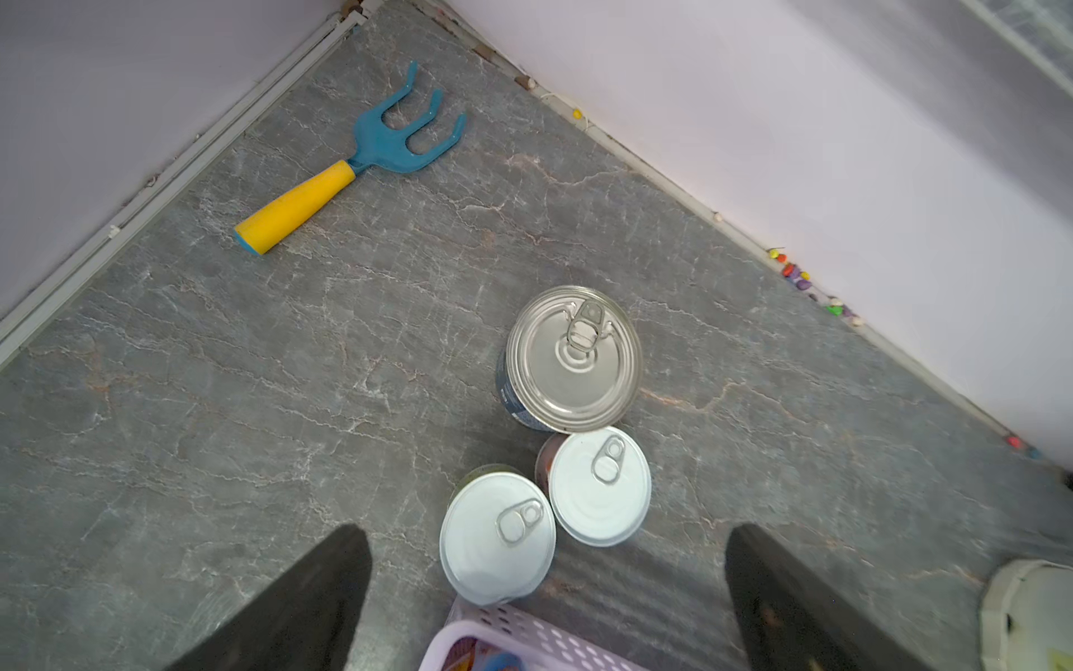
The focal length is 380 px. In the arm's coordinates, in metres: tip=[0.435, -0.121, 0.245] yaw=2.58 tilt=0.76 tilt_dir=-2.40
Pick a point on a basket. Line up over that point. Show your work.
Basket: pixel (549, 648)
Spot straight below the gripper: (481, 476)
Offset right in the picture: about 0.043 m
Offset up in the picture: about -0.093 m
Picture right, in the arm's axes = (cos(yaw), sin(yaw)) = (cos(2.58), sin(2.58)) = (-0.846, 0.533)
Picture up, in the arm's axes = (-sin(yaw), cos(yaw)) = (-0.533, -0.846)
Move = offset right * picture right + offset up * picture up = 0.043 * (-0.846, 0.533) + (-0.093) * (-0.533, -0.846) = (0.013, 0.102) m
Target = tip + move = (0.435, -0.121) + (0.013, 0.102) = (0.448, -0.019) m
Distance to move = sqrt(0.013^2 + 0.102^2) = 0.103 m
Already lined up (within 0.02 m)? 0.103 >= 0.02, so no
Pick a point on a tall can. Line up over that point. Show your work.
Tall can: pixel (568, 371)
Spot straight below the gripper: (481, 476)
Offset right in the picture: about 0.045 m
Offset up in the picture: about 0.060 m
Picture right, in the arm's axes = (cos(yaw), sin(yaw)) = (cos(2.58), sin(2.58)) = (-0.846, 0.533)
Picture up, in the arm's axes = (-sin(yaw), cos(yaw)) = (-0.533, -0.846)
Move = offset right * picture right + offset up * picture up = 0.045 * (-0.846, 0.533) + 0.060 * (-0.533, -0.846) = (-0.070, -0.027) m
Target = tip + move = (0.435, -0.121) + (-0.070, -0.027) = (0.365, -0.148) m
Distance to move = sqrt((-0.070)^2 + (-0.027)^2) = 0.075 m
Already lined up (within 0.02 m)? 0.075 >= 0.02, so no
